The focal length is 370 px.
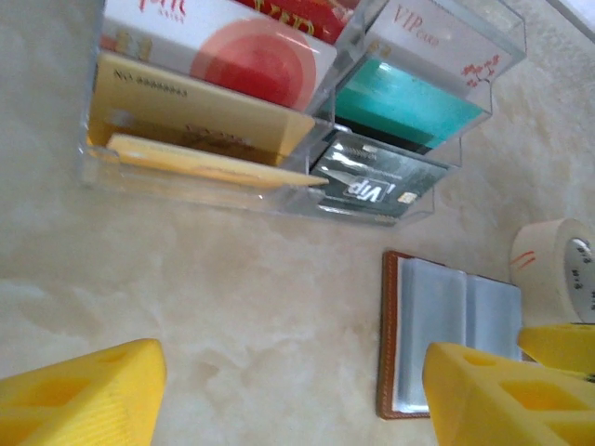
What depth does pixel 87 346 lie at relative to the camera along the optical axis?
0.15m

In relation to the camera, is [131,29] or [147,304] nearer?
[131,29]

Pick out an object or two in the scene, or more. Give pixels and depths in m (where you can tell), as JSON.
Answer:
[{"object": "counter", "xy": [232, 307], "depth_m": 0.182}, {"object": "clear box", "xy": [186, 187]}, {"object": "black card", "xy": [372, 180], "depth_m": 0.204}, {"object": "gold card", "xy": [194, 117], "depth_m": 0.146}, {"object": "teal card", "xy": [404, 97], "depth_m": 0.178}, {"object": "white card", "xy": [223, 51], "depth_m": 0.138}]

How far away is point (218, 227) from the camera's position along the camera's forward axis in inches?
7.28

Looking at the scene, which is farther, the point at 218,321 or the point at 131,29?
the point at 218,321

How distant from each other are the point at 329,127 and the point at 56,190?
119 millimetres

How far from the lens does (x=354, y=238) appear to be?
0.23m

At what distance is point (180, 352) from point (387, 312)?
0.423 ft

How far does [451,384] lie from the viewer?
0.08 metres

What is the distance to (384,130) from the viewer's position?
0.654ft

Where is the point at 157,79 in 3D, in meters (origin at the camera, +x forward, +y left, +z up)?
(0.127, 0.047, 0.051)

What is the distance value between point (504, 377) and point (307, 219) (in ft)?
0.50

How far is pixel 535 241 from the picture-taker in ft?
1.06

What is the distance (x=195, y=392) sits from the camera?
165 mm

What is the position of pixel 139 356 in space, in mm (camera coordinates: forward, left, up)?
(80, 33, -29)

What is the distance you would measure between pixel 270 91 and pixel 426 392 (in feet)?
0.42

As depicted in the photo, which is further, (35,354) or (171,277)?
(171,277)

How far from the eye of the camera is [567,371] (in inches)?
9.90
